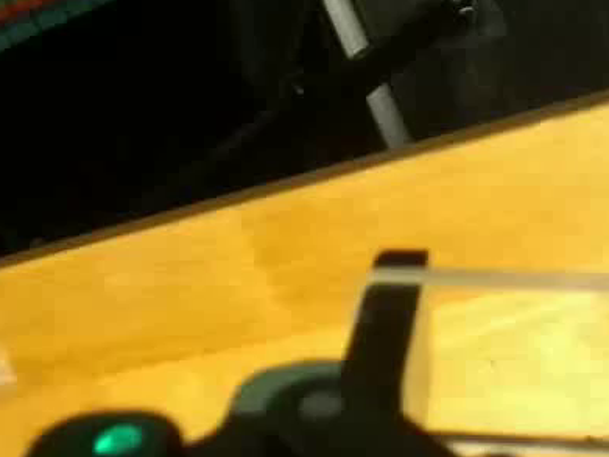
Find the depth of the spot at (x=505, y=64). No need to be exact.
1292 mm
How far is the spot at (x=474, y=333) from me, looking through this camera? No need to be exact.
497 mm
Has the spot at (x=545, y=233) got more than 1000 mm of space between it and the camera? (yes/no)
no
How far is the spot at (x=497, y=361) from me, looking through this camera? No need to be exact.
497 mm
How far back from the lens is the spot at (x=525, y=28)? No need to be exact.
1257 mm
